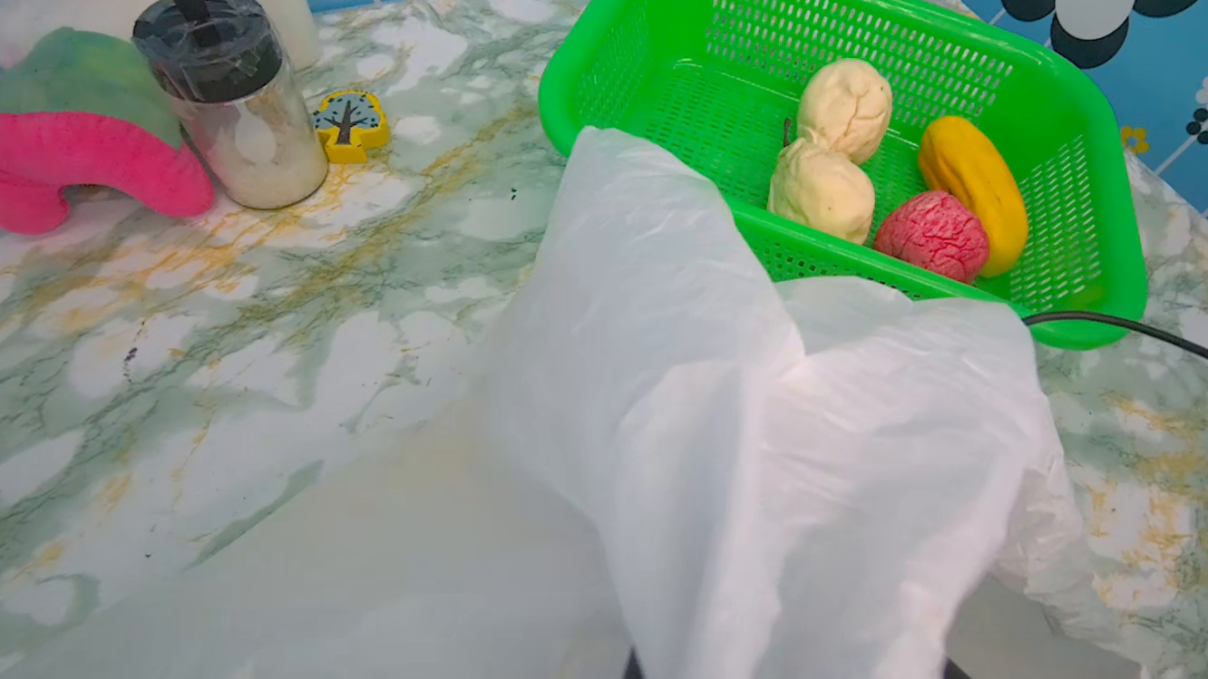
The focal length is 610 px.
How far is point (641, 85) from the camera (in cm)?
50.5
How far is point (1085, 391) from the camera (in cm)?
43.0
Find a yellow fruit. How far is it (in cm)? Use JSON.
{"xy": [967, 169], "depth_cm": 45.7}
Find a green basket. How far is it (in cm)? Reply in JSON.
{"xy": [695, 49], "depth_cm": 53.6}
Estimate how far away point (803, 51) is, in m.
0.52
